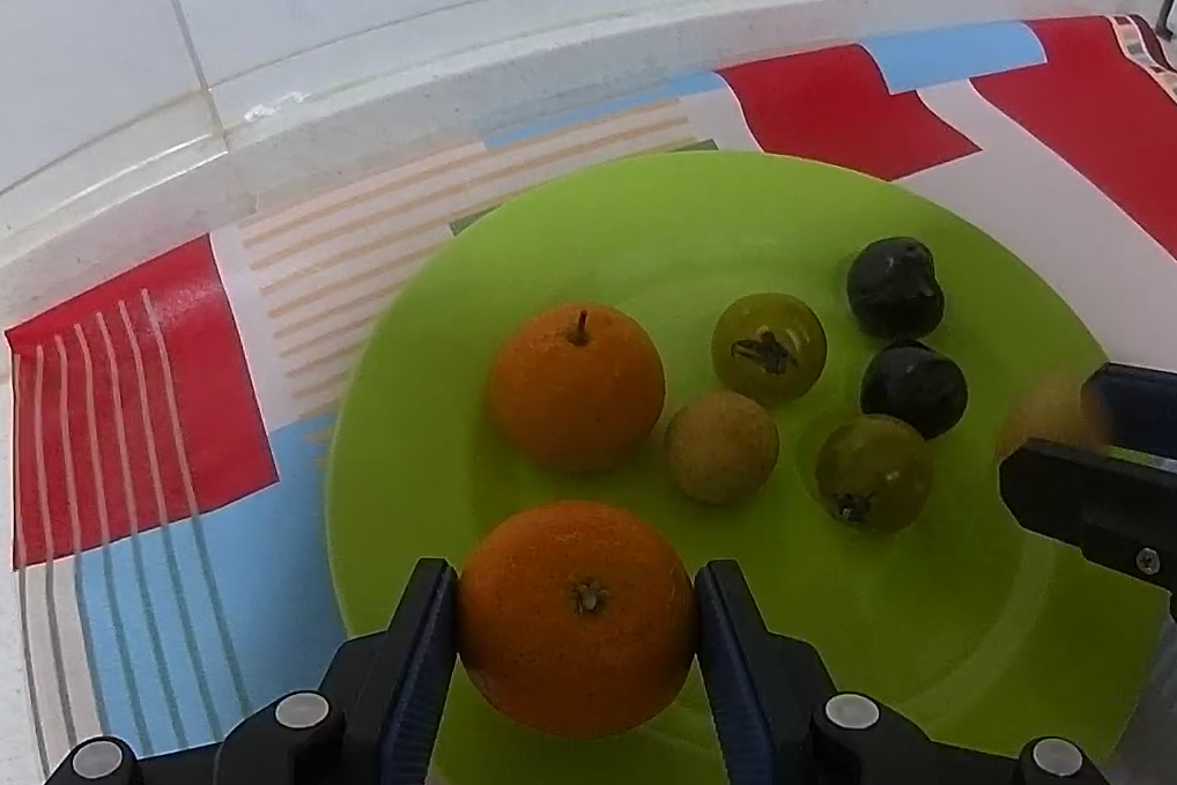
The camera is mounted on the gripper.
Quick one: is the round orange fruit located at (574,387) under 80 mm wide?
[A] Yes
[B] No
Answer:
A
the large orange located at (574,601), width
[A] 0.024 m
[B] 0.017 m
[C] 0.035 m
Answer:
C
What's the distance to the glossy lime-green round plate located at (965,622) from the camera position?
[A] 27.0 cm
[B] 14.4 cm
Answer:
B
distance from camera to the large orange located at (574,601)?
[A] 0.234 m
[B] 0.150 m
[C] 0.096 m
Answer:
C
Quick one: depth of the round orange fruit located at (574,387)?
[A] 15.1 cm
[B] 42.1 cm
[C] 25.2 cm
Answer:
A
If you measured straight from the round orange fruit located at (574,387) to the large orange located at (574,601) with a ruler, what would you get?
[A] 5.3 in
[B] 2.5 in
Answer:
B
